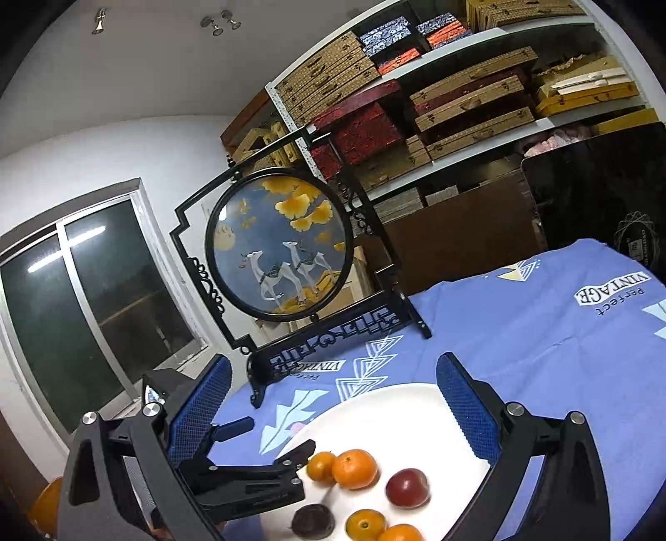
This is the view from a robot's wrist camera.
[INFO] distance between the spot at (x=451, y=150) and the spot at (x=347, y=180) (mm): 733
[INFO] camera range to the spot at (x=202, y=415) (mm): 80
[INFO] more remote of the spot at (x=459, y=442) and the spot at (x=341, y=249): spot at (x=341, y=249)
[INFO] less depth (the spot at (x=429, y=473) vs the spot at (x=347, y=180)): spot at (x=429, y=473)
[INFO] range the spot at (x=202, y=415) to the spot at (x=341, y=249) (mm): 423
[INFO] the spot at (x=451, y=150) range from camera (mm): 890
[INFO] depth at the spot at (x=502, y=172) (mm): 851
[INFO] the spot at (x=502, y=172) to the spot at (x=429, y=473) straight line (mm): 1127
